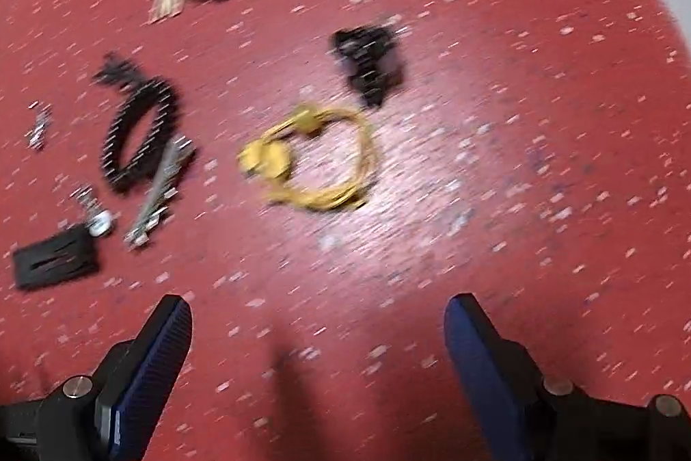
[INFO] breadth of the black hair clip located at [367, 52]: 25 millimetres.
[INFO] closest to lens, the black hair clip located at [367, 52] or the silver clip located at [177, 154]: The black hair clip.
